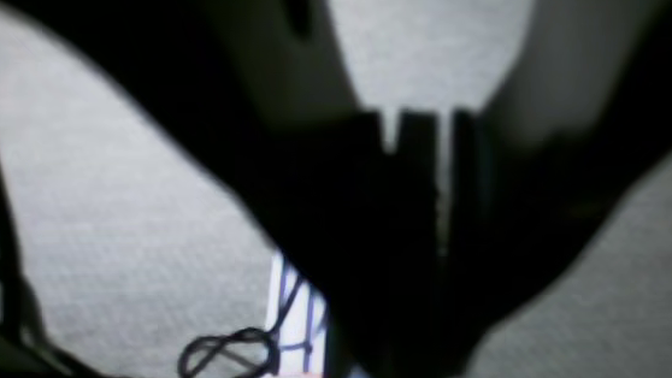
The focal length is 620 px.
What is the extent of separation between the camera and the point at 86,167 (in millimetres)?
902

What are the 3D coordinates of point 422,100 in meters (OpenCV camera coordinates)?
(0.111, -0.120, 0.840)

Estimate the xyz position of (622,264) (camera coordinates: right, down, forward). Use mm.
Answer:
(314, 83, 644)

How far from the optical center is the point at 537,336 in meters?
0.608

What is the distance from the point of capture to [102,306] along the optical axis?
0.748 meters

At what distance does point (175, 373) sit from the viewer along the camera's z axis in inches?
26.45

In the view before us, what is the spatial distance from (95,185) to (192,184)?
123mm

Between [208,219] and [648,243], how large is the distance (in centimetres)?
53.4

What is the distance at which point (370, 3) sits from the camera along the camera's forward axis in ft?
3.248

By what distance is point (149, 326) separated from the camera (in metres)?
0.717

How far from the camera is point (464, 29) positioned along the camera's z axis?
0.910 m

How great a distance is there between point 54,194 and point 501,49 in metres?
0.620

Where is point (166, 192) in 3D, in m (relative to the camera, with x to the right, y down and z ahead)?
(-0.220, 0.009, 0.848)

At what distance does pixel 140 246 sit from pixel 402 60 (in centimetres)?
42.8

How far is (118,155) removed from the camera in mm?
906

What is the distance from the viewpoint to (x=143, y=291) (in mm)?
750
